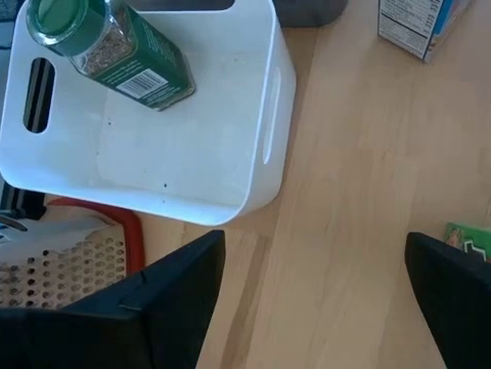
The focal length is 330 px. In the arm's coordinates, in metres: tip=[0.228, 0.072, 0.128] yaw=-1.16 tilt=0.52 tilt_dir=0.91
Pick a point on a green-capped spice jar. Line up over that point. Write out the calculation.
Green-capped spice jar: at (94, 31)
Going straight down, the gripper lands at: (348, 232)
Error right in the picture ~ -0.131 m
Error up in the picture ~ 0.116 m
Picture right, in the arm's axes = (cos(yaw), sin(yaw)) = (cos(-1.16), sin(-1.16)) = (0.399, -0.917)
Picture up, in the arm's axes = (-sin(yaw), cos(yaw)) = (0.917, 0.399)
Move = error right * picture right + error up * picture up = -0.131 * (0.399, -0.917) + 0.116 * (0.917, 0.399) = (0.054, 0.166) m
Target = tip + move = (0.228, 0.072) + (0.054, 0.166) = (0.282, 0.238) m
Distance to move = sqrt(0.054**2 + 0.166**2) = 0.175 m
Lined up already (within 0.02 m)? 0.175 >= 0.02, so no
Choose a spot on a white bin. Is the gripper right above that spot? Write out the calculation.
White bin: at (183, 163)
Going straight down, the gripper lands at: (348, 232)
Error right in the picture ~ -0.136 m
Error up in the picture ~ 0.057 m
Picture right, in the arm's axes = (cos(yaw), sin(yaw)) = (cos(-1.16), sin(-1.16)) = (0.399, -0.917)
Picture up, in the arm's axes = (-sin(yaw), cos(yaw)) = (0.917, 0.399)
Move = error right * picture right + error up * picture up = -0.136 * (0.399, -0.917) + 0.057 * (0.917, 0.399) = (-0.002, 0.147) m
Target = tip + move = (0.228, 0.072) + (-0.002, 0.147) = (0.226, 0.219) m
Distance to move = sqrt((-0.002)**2 + 0.147**2) = 0.147 m
Lined up (within 0.02 m)? 0.147 >= 0.02, so no
